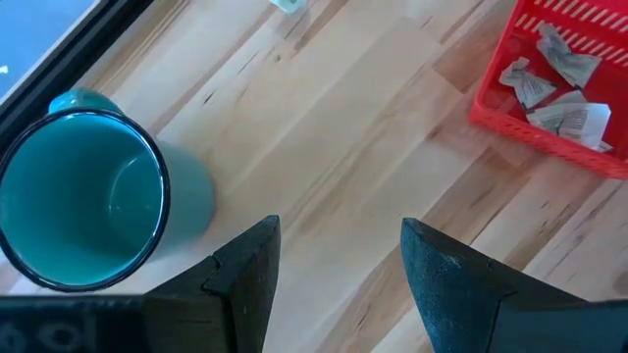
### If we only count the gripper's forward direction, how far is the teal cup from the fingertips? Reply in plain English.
Around 136 millimeters to go.

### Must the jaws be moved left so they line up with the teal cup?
yes

